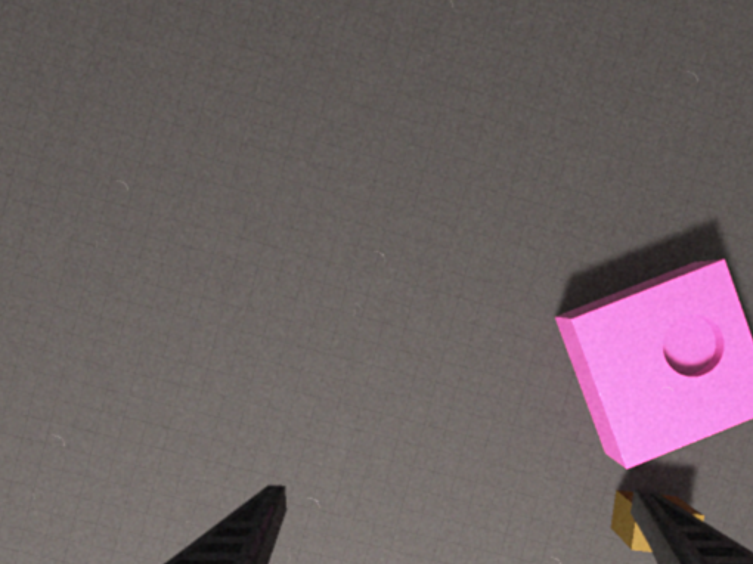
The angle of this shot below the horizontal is 88 degrees.
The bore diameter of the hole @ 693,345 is 3.7 centimetres.
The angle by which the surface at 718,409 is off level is 0 degrees.
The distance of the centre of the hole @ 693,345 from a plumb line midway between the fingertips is 16.4 centimetres.
